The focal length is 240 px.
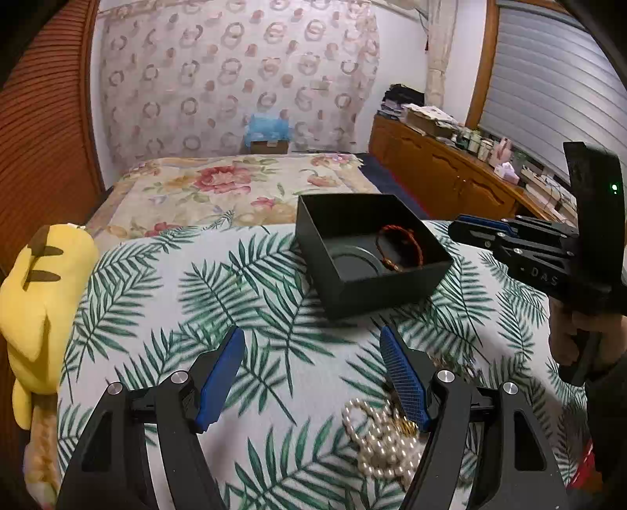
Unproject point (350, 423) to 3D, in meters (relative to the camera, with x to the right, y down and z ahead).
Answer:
(0.027, 0.113, 0.147)

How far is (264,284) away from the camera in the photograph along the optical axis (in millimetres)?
233

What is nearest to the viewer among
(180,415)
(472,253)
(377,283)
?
(180,415)

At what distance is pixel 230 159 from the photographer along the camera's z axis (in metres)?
1.137

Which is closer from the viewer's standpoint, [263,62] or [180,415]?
[180,415]

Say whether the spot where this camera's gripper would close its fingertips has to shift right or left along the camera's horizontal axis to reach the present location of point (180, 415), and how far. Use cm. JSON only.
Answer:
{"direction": "left", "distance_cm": 4.0}

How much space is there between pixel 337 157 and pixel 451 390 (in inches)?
56.57

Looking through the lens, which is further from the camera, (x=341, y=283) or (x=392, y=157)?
(x=392, y=157)

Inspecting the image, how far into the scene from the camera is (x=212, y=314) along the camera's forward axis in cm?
20.2

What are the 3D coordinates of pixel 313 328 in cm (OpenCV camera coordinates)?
(0.0, 5.3, 20.7)

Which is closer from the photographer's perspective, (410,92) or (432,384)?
(432,384)

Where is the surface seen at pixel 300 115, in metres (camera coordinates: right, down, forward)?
(-0.108, -1.269, 1.727)

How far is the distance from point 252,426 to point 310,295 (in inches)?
5.17

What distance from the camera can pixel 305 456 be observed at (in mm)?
129

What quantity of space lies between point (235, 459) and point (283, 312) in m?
0.134

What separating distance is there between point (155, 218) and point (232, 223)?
306 millimetres

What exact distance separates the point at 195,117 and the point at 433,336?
2.036 metres

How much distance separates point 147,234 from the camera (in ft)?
2.137

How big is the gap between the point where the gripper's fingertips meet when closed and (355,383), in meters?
0.079

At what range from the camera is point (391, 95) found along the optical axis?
1.674m

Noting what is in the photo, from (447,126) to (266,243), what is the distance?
1720mm

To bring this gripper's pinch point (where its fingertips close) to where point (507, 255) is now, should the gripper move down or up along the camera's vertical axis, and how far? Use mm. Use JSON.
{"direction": "up", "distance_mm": 42}

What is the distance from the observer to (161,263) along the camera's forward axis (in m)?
0.233

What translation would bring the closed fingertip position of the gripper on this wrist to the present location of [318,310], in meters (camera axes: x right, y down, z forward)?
(0.005, 0.005, 0.090)

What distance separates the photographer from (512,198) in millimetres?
915

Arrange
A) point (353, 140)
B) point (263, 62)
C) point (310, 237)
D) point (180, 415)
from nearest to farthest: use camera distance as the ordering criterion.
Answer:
1. point (180, 415)
2. point (310, 237)
3. point (263, 62)
4. point (353, 140)

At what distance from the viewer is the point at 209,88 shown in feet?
4.376
